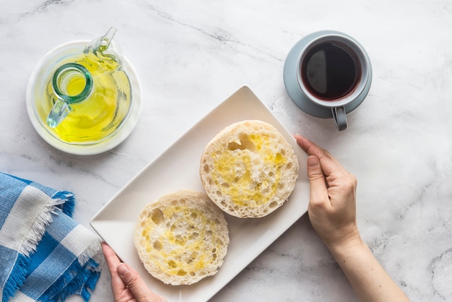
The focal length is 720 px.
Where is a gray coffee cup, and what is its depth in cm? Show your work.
Location: (328, 75)
Endpoints: (312, 33), (346, 127)
Size in pixels = sqrt((346 - 312)^2 + (127 - 33)^2) = 100 px
Actual size ≈ 12.2 cm
Distance = focal length * actual size / size in pixels = 720 * 12.2 / 100 = 87.8 cm
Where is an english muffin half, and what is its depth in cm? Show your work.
Location: (248, 169)
Endpoints: (210, 197), (287, 141)
Size in pixels = sqrt((287 - 210)^2 + (197 - 141)^2) = 95 px
Actual size ≈ 11.6 cm
Distance = focal length * actual size / size in pixels = 720 * 11.6 / 95 = 87.9 cm
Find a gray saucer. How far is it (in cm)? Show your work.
Location: (295, 86)
Endpoints: (292, 48), (347, 113)
Size in pixels = sqrt((347 - 292)^2 + (113 - 48)^2) = 85 px
Actual size ≈ 10.9 cm
Distance = focal length * actual size / size in pixels = 720 * 10.9 / 85 = 92.3 cm
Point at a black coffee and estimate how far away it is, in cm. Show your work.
Location: (330, 71)
Endpoints: (302, 63), (359, 78)
Size in pixels = sqrt((359 - 302)^2 + (78 - 63)^2) = 59 px
Actual size ≈ 7.2 cm
Distance = focal length * actual size / size in pixels = 720 * 7.2 / 59 = 87.9 cm
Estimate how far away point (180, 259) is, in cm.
90.9
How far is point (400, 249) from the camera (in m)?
0.96
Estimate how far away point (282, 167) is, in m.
0.90
